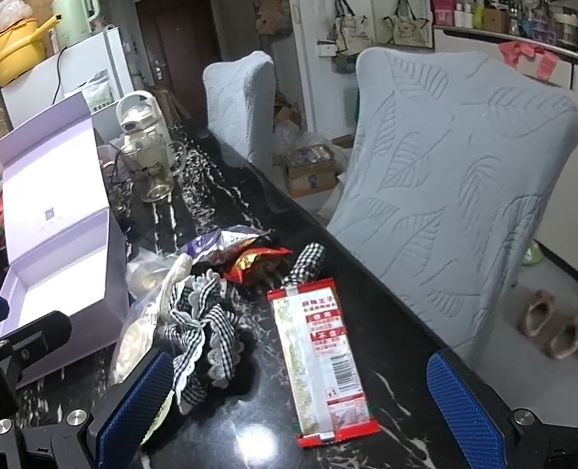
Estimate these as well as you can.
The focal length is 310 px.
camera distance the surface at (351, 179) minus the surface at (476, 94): 0.25 m.
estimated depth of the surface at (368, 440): 0.18 m.
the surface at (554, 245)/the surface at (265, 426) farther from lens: The surface at (554, 245).
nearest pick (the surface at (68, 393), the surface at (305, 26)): The surface at (68, 393).
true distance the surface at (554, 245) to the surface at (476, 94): 1.24 m.
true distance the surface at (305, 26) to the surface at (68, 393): 2.14 m.
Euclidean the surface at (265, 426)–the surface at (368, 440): 0.08 m.
